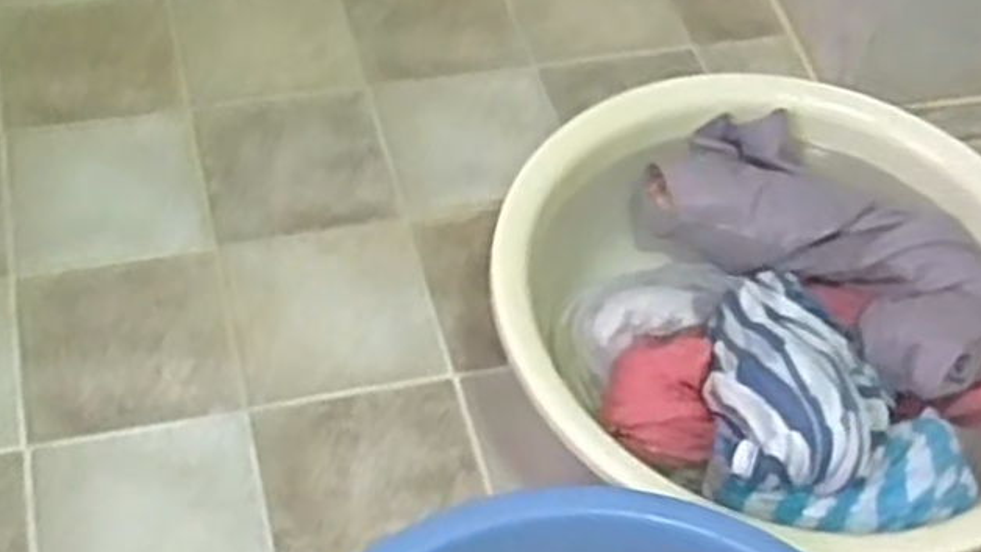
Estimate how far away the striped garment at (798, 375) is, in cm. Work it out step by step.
Endpoints: (772, 271), (772, 496)
True span ≈ 13.9 cm
Span in pixels = 496 − 271 = 225 px
Focal length ≈ 1230 px
Depth = focal length × true span / span in pixels = 1230 × 13.9 / 225 = 76.0 cm
